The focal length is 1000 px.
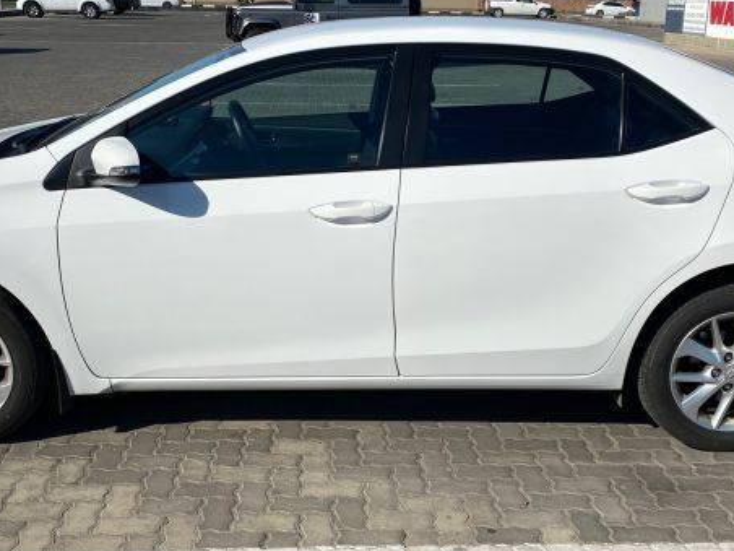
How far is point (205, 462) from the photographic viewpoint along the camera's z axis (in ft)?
12.6

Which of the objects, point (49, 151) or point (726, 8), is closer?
point (49, 151)

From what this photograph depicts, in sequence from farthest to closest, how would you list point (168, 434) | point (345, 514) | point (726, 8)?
point (726, 8), point (168, 434), point (345, 514)

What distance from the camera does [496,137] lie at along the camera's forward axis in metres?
3.72

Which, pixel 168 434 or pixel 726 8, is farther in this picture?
pixel 726 8

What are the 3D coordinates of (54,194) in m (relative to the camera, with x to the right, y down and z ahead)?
(-1.14, -0.29, 3.62)

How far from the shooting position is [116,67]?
2207 cm

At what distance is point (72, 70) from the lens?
829 inches

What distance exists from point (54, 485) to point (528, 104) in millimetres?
2321

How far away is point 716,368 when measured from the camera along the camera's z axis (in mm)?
3816

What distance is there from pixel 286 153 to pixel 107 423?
4.65 ft

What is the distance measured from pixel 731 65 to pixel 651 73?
21.6 metres

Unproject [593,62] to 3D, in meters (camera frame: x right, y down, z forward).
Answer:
(0.86, -0.81, 3.81)

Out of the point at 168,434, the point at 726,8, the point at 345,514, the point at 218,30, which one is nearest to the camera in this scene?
the point at 345,514

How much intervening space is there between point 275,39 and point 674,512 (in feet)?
7.60

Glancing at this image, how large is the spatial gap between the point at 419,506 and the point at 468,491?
0.71 ft

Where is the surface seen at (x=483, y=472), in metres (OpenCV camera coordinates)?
(0.44, 0.75, 3.78)

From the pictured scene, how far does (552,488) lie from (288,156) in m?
1.57

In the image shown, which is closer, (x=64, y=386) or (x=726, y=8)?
(x=64, y=386)

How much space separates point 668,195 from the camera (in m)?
3.63

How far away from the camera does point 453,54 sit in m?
3.79

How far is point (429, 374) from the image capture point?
3.78 meters

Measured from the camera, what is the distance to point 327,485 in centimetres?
367
